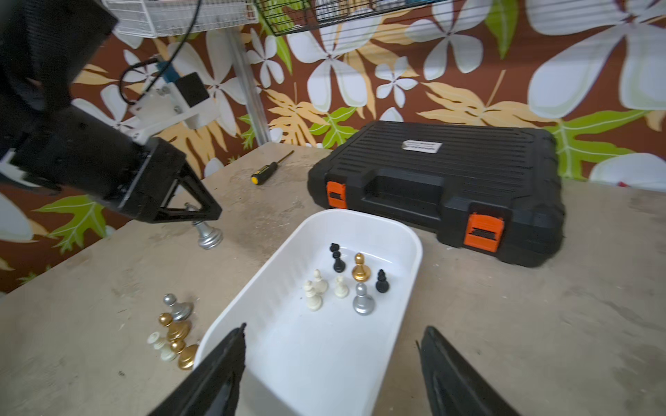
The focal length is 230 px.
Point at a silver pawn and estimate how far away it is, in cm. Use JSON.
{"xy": [181, 309], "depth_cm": 31.7}
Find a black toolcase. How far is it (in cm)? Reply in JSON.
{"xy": [479, 191], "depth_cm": 30.5}
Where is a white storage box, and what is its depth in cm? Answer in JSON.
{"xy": [317, 356], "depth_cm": 25.4}
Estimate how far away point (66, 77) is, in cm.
15.4
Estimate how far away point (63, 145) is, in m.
0.165
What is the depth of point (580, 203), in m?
0.370
